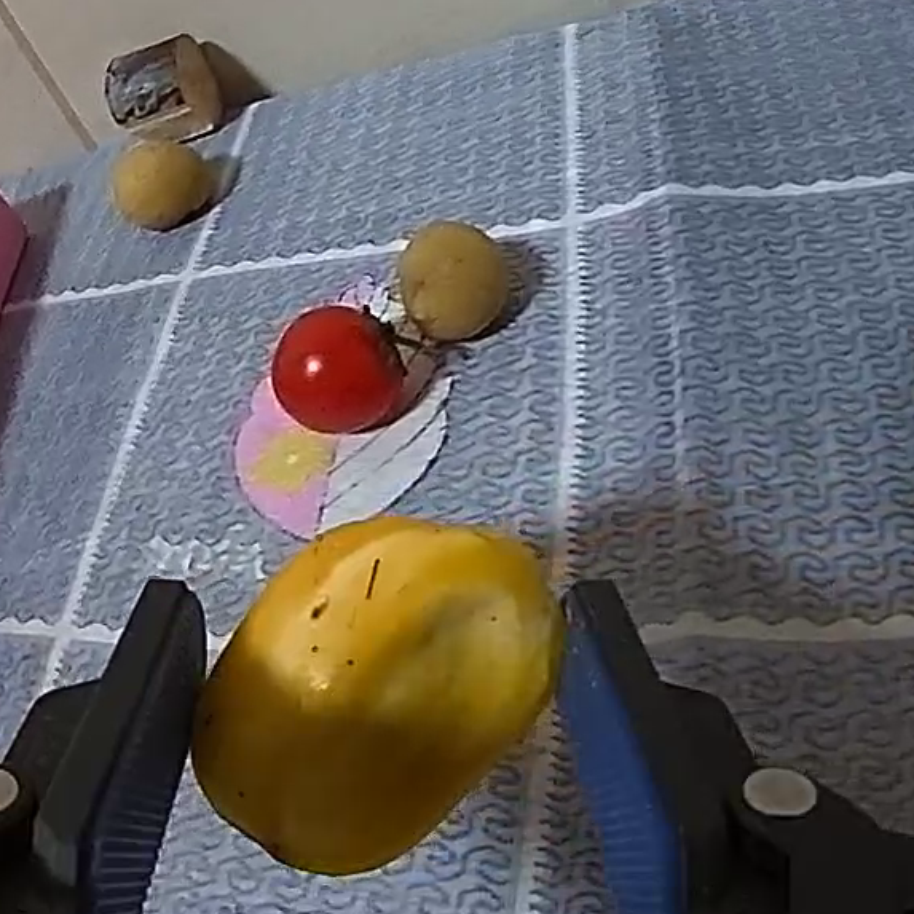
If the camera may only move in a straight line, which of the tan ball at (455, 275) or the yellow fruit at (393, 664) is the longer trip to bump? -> The tan ball.
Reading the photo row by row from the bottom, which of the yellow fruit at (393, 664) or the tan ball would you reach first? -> The yellow fruit.
